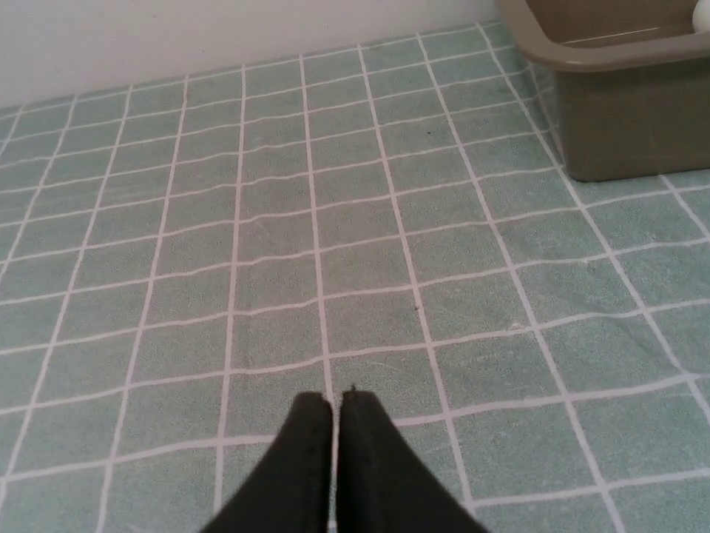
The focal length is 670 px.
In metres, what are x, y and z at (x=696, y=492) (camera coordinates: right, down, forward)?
(0.117, 0.078, 0.236)

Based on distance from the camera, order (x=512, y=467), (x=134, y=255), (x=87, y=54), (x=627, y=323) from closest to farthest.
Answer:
1. (x=512, y=467)
2. (x=627, y=323)
3. (x=134, y=255)
4. (x=87, y=54)

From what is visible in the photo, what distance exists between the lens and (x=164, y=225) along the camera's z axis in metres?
0.40

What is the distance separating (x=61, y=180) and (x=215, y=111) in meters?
0.12

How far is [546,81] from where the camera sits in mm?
339

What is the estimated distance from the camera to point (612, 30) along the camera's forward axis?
19.67 inches

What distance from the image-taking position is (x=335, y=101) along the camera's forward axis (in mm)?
492

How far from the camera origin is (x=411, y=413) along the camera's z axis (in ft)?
0.90

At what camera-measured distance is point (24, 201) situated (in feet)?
1.42

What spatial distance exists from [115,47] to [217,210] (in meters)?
0.24

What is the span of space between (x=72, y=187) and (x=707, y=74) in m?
0.37

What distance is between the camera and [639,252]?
0.33 m

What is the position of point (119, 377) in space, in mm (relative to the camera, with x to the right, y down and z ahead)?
(-109, 51, 305)

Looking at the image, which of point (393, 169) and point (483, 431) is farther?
point (393, 169)

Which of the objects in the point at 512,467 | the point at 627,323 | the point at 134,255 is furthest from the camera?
the point at 134,255

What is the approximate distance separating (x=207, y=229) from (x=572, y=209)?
0.20 meters

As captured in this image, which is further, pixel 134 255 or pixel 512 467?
pixel 134 255

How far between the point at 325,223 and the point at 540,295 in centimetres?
12.5

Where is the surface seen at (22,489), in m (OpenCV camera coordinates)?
(-0.134, 0.090, 0.264)

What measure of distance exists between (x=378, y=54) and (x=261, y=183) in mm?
190

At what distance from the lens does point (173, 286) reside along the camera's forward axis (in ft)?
1.15

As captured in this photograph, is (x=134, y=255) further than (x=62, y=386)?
Yes

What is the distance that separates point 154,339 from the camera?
32.2 cm
